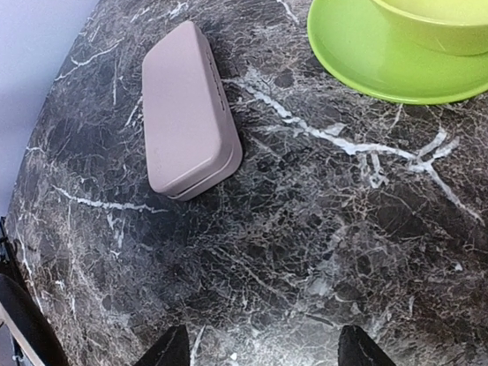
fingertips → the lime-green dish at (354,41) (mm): 188
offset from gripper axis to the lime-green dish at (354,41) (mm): right 62, up 98
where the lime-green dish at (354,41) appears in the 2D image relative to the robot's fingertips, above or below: above
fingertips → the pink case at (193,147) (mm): 138
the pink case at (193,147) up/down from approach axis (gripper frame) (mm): up 27
